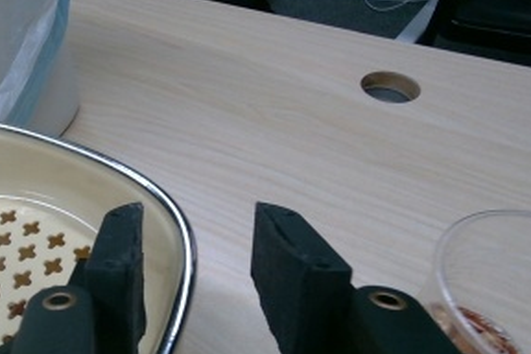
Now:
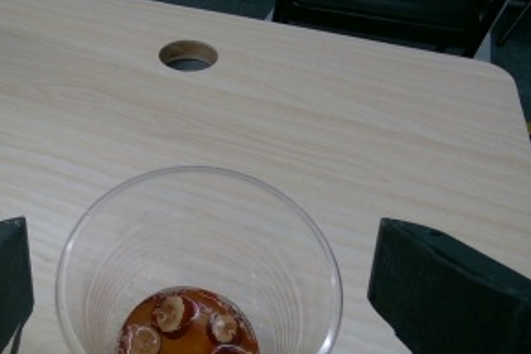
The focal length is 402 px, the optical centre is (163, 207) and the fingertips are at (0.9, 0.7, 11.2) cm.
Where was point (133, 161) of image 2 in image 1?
[353, 183]
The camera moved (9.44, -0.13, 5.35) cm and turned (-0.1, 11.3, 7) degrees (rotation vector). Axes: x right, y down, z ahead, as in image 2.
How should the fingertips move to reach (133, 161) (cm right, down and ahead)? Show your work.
In image 1: (353, 183)
Lens distortion: small
Without the rotation = (353, 183) rotated by (0.1, -11.3, -7) degrees = (259, 167)
Shift in x = 259 − 133 = 126 px
Pixels from centre = 259 − 163 = 96 px
Depth = (focal length × move right − pixels from centre × move ahead) / shift = (402 × 9.44 − 96 × 5.35) / 126 = (3794.88 − 513.6) / 126 = 3281.28 / 126 = 26.0 cm
Right of the camera = (x − centre x) × depth / focal length = (133 − 163) × 26.0 / 402 = -1.9 cm
Down from the camera = (y − centre y) × depth / focal length = (161 − 207) × 26.0 / 402 = -3.0 cm
Offset = (right, down, depth) − fingertips = (-1.9, -3.0, 26.0) − (0.9, 0.7, 11.2) = (-2.8, -3.7, 14.8) cm
Between the fingers? no
